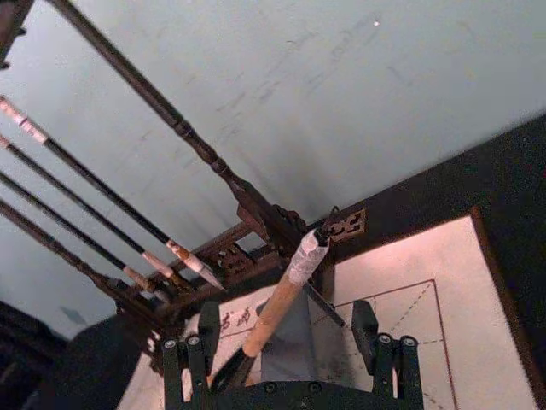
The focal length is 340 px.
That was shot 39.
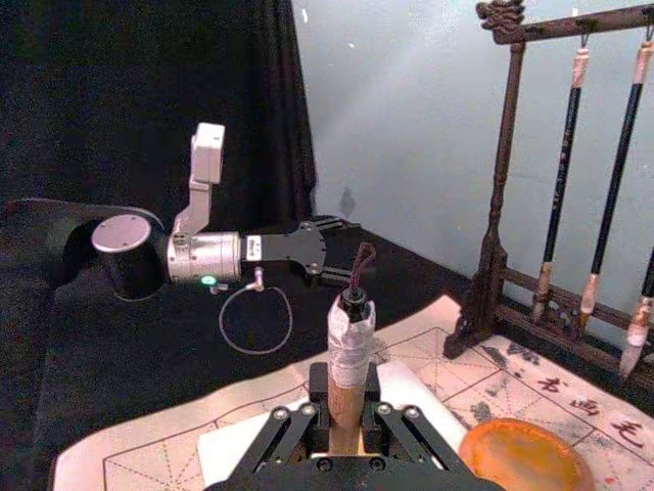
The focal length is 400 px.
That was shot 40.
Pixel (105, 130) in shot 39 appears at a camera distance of 16.7 in.
